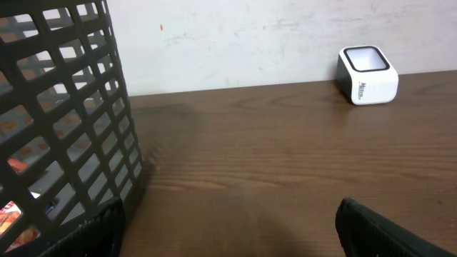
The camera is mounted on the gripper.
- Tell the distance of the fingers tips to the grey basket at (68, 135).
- 15.3 cm, roughly.
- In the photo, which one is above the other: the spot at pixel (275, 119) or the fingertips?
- The spot at pixel (275, 119) appears above the fingertips in the photo.
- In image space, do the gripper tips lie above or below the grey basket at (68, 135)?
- In the image, the gripper tips are below the grey basket at (68, 135).
